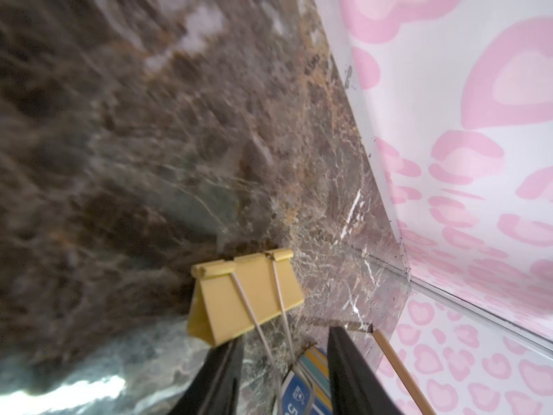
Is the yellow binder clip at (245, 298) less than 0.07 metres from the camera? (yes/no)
No
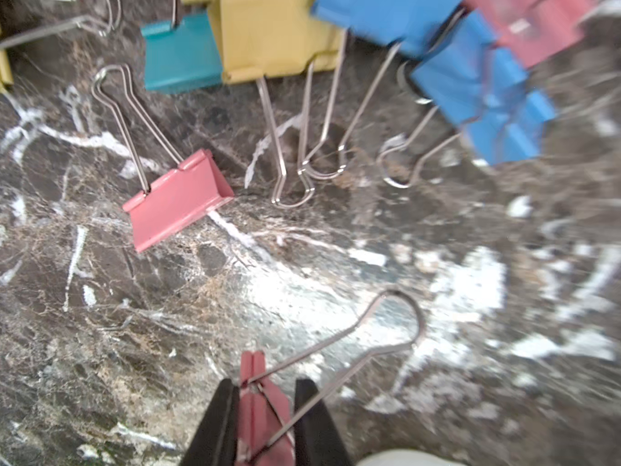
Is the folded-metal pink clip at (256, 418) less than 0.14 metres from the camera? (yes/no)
Yes
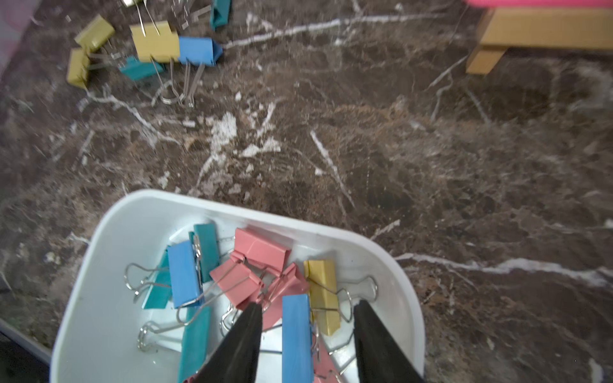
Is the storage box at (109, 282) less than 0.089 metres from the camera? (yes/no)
No
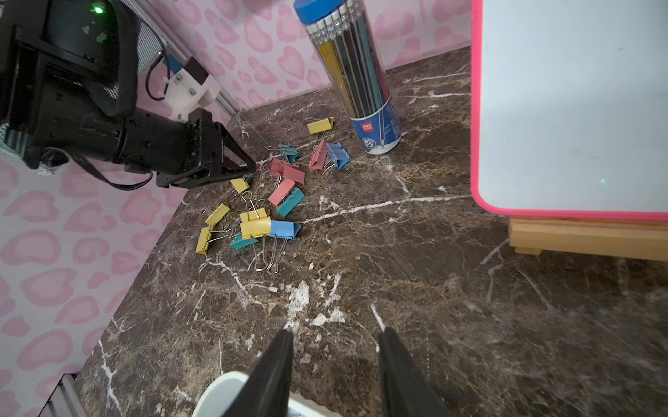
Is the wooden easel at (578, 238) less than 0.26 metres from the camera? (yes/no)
Yes
